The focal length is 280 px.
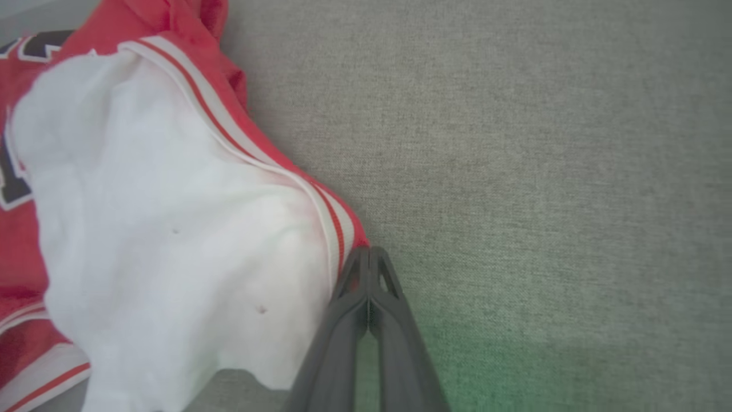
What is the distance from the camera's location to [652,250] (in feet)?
0.345

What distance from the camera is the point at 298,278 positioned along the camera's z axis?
85mm

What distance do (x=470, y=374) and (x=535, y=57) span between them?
0.155m

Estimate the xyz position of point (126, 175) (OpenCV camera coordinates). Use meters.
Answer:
(-0.079, -0.010, 0.092)

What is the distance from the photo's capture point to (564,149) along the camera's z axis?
125mm

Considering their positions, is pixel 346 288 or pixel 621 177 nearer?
pixel 346 288

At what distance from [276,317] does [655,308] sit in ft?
0.435

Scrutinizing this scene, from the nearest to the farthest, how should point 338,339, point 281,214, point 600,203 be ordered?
point 338,339 < point 281,214 < point 600,203

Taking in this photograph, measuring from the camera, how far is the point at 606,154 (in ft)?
0.400

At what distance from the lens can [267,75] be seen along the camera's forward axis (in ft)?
0.549

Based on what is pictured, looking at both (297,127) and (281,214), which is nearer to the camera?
(281,214)

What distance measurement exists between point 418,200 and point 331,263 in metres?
0.055

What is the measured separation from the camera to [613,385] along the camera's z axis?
0.093m

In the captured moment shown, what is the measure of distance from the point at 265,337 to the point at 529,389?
0.298 feet

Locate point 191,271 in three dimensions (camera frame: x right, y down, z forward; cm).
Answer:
(-5.3, 2.1, 8.6)

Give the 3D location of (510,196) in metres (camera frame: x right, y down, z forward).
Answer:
(0.061, -0.003, 0.120)

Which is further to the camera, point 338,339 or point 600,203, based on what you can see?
point 600,203

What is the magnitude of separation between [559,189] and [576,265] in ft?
0.104

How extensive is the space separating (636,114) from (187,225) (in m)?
0.193

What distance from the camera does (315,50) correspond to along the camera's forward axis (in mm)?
171

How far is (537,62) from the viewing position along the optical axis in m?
0.146

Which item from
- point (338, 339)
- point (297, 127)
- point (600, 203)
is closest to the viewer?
point (338, 339)

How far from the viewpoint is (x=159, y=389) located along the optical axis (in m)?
0.086
